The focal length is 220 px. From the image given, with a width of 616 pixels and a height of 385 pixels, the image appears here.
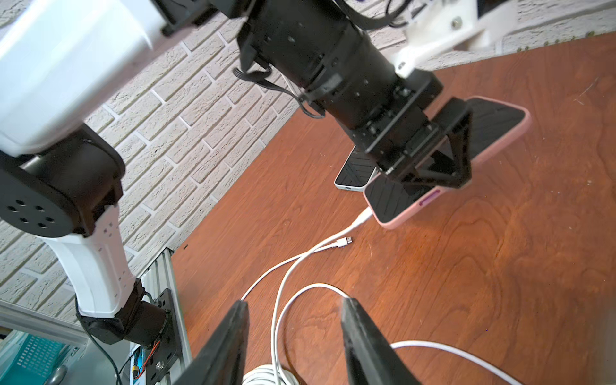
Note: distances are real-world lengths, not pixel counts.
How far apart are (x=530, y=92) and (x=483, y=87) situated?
0.070 meters

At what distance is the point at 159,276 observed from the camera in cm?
61.3

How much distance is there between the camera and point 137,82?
0.596m

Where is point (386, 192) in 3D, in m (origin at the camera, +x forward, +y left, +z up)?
(0.257, -0.107, -0.004)

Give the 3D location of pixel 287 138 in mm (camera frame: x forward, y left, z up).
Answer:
(716, 32, 155)

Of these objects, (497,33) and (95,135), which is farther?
(95,135)

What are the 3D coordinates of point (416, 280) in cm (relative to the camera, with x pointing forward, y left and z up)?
(24.4, -13.5, -9.7)

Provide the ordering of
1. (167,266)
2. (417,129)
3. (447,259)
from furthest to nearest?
(167,266) > (447,259) > (417,129)

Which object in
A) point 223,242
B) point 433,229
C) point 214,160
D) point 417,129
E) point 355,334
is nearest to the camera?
point 355,334

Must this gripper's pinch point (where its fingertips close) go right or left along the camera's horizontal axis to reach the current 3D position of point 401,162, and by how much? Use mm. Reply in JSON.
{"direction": "right", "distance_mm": 81}

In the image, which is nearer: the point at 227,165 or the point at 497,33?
the point at 497,33

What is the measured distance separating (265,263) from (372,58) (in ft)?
1.141

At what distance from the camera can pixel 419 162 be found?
16.8 cm

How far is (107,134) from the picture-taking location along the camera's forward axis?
1.907ft

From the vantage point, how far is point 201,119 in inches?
27.77

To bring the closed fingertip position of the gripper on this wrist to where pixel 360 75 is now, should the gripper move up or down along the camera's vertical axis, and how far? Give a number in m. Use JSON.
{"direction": "up", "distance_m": 0.131}

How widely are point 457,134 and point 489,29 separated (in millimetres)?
79

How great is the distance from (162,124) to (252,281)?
531 millimetres

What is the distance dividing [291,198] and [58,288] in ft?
2.231

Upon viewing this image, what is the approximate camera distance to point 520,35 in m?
0.384

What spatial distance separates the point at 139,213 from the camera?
657mm

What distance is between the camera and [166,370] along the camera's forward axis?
37.0 centimetres

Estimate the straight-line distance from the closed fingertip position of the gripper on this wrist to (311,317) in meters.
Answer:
0.222

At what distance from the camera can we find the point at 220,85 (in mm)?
718

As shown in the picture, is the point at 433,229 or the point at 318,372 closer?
the point at 318,372

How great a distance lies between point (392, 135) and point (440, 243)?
164 millimetres

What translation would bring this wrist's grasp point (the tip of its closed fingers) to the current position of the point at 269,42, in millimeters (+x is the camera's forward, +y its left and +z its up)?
(61, 21, 149)
